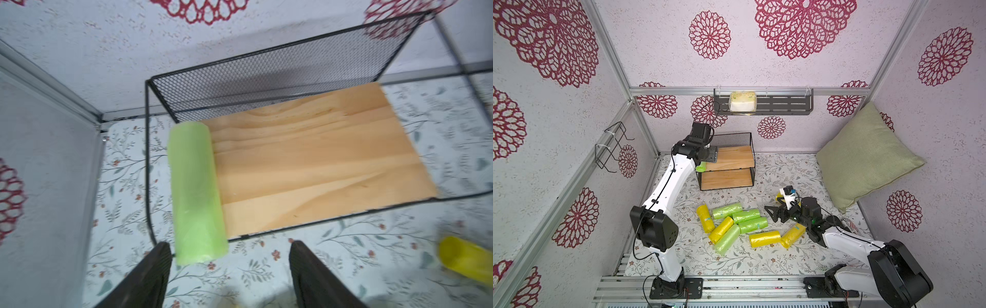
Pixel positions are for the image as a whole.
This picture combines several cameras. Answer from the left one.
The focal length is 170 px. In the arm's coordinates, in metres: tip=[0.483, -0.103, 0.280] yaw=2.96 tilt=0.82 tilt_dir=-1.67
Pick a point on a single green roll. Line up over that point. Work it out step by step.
Single green roll: at (194, 192)
Going straight down, the gripper lands at: (243, 234)
Error right in the image ≈ -0.046 m
Error up in the image ≈ 0.038 m
Image right, in the arm's axes = (cos(yaw), sin(yaw)) = (cos(2.96), sin(2.96)) = (-0.984, 0.181)
Image up, in the arm's axes = (-sin(yaw), cos(yaw)) = (-0.181, -0.984)
Move = error right · image right + error up · image up = -0.046 · (-0.984, 0.181) + 0.038 · (-0.181, -0.984) = (0.038, -0.046) m
New position = tip + move = (0.483, -0.103) + (0.038, -0.046) = (0.521, -0.149) m
Distance to move = √(0.038² + (-0.046)²) = 0.060 m
Lined up already (within 0.02 m)? 0.060 ≥ 0.02, so no
